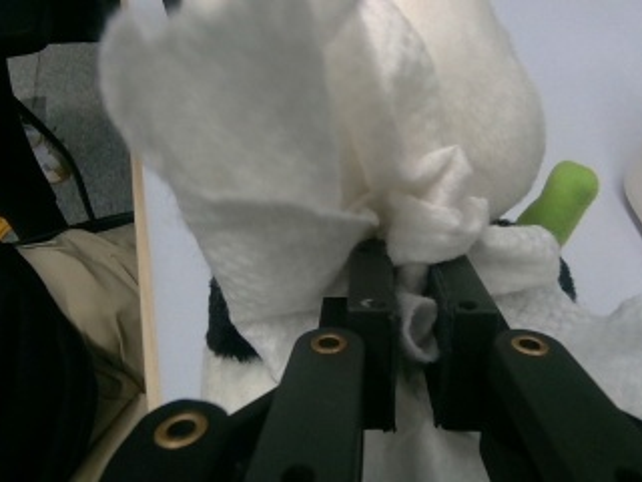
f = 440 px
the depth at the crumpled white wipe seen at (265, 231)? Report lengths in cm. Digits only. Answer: 9.3
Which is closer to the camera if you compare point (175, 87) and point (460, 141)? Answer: point (175, 87)
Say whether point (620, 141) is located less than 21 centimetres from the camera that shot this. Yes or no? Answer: No
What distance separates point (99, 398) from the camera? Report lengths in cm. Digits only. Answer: 37.3
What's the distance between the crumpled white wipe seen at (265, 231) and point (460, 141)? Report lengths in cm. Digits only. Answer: 5.2
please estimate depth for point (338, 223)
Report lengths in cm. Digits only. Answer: 9.3
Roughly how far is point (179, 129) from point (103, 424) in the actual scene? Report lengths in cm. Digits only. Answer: 36.1
